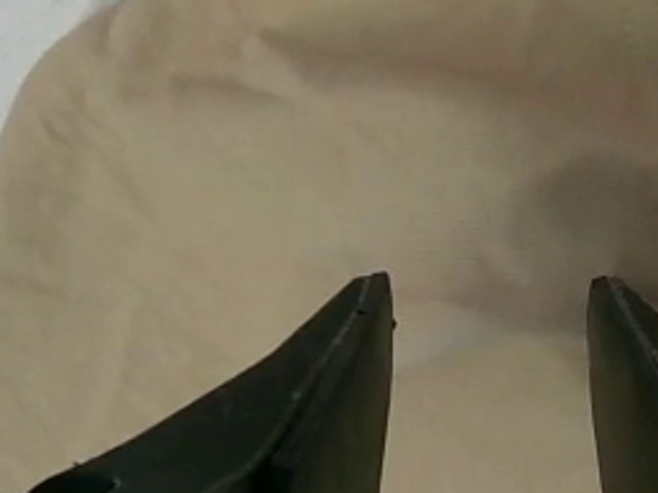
Q1. Guess how far the spot at pixel (x=654, y=346) is from the lens.
A1. roughly 108 millimetres

Q2. Please tell me the depth of the spot at pixel (x=57, y=445) as seen from the camera.
A2. roughly 310 millimetres

Q3. Along the viewing direction, how far away is the spot at pixel (x=271, y=284)?
A3. roughly 240 millimetres

Q4. please estimate depth for the spot at pixel (x=498, y=108)
A4. roughly 185 millimetres

Q5. Between the spot at pixel (x=182, y=24) and the spot at pixel (x=654, y=346), how far is it?
A5. roughly 136 millimetres

Q6. how far away is the spot at pixel (x=271, y=284) from the spot at pixel (x=57, y=445)
A6. roughly 107 millimetres

Q7. Camera distance of the spot at pixel (x=462, y=364)?
A7. roughly 240 millimetres

Q8. What distance separates the spot at pixel (x=386, y=14) from the camera?
A8. roughly 194 millimetres

